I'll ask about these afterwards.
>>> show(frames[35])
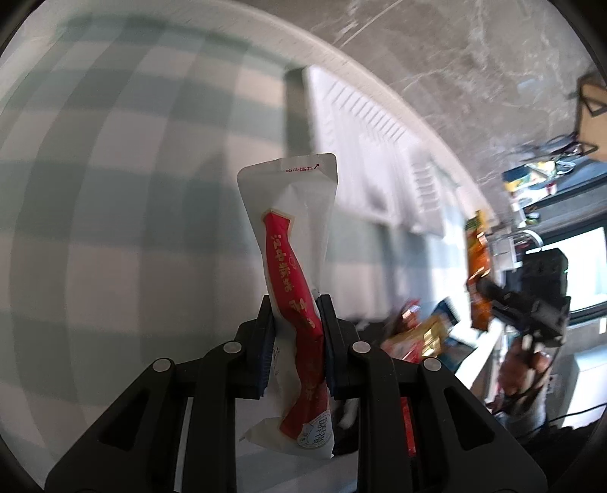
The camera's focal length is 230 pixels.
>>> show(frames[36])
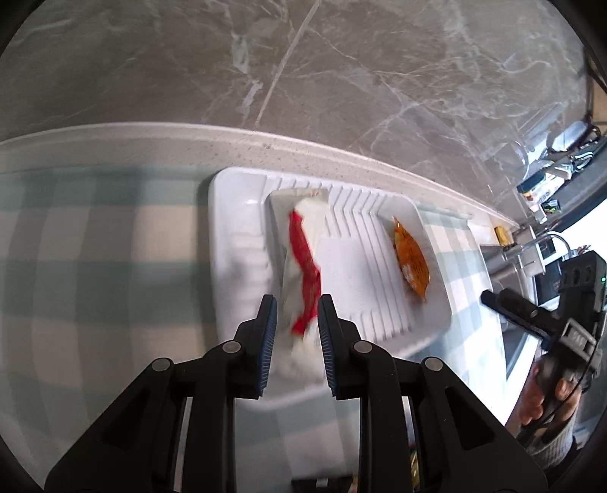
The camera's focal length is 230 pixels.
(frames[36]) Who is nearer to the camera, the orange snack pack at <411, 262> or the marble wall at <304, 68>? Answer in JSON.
{"answer": "marble wall"}

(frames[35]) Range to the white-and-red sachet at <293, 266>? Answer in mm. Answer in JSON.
{"answer_mm": 92}

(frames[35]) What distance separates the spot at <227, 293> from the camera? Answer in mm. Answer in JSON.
{"answer_mm": 150}

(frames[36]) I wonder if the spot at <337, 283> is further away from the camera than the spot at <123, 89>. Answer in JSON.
{"answer": true}

